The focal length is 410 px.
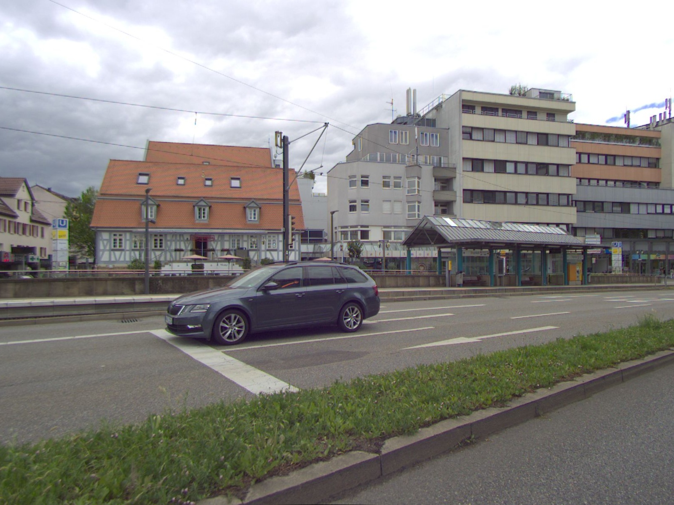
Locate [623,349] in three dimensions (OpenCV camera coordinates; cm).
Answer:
(398, 131, 584)

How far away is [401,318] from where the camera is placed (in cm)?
1069

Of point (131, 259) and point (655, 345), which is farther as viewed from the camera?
point (131, 259)

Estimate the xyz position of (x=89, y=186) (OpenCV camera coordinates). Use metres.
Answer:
(-28.94, -7.42, 47.90)

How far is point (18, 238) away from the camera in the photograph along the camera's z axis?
169ft

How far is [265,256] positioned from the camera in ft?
118

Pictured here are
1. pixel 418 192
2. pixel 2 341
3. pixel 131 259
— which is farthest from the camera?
pixel 418 192

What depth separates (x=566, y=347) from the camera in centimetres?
589

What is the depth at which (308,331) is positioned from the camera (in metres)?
8.79

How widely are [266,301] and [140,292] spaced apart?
11.1m

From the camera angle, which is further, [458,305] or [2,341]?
[458,305]

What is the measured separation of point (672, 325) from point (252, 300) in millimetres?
8045

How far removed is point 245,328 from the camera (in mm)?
7512

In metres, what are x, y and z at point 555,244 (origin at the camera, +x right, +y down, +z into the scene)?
(19.15, -0.64, 36.72)

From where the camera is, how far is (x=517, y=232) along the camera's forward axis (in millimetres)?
34119

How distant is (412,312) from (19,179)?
5899 cm

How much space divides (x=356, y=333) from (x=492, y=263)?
2582 cm

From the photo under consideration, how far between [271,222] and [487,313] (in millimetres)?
29576

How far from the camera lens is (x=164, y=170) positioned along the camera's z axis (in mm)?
41015

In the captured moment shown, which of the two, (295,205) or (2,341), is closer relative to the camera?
(2,341)

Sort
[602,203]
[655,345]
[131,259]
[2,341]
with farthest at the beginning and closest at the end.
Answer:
[602,203]
[131,259]
[2,341]
[655,345]

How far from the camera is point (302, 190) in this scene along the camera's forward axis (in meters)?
79.6

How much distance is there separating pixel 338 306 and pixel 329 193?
150ft
